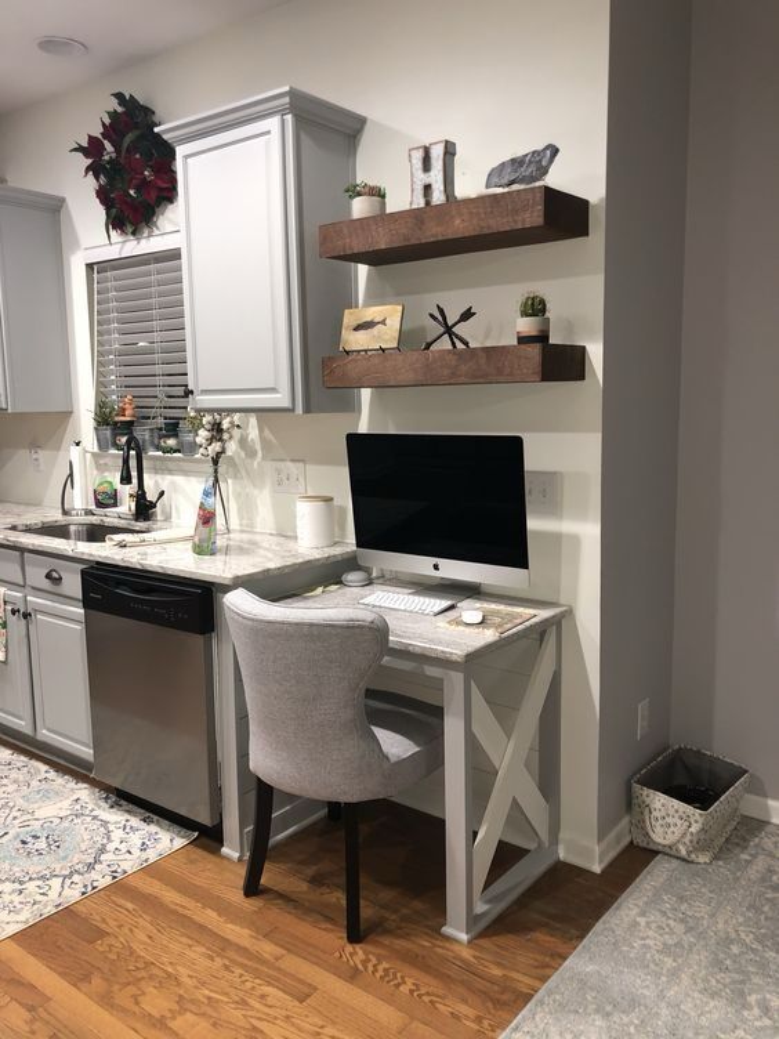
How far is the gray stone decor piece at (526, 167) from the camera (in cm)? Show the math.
Edges: (485, 182), (559, 154)
Real size ≈ 21.5 cm
Size in pixels = √((559 − 485)² + (182 − 154)²) = 79 px
Focal length ≈ 860 px
Distance from the camera = focal length × real size ÷ size in pixels = 860 × 21.5 ÷ 79 = 234.1 cm
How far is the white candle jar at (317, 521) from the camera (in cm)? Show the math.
Edges: (315, 495), (315, 548)
Real size ≈ 18.6 cm
Size in pixels = 548 − 495 = 53 px
Distance from the camera = focal length × real size ÷ size in pixels = 860 × 18.6 ÷ 53 = 301.8 cm
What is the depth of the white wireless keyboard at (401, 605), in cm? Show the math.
Edges: (365, 597), (451, 609)
Real size ≈ 26.2 cm
Size in pixels = √((451 − 365)² + (609 − 597)²) = 87 px
Distance from the camera = focal length × real size ÷ size in pixels = 860 × 26.2 ÷ 87 = 259.0 cm
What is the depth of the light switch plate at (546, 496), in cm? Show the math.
Edges: (543, 471), (543, 516)
Real size ≈ 13.8 cm
Size in pixels = 516 − 471 = 45 px
Distance from the camera = focal length × real size ÷ size in pixels = 860 × 13.8 ÷ 45 = 263.7 cm
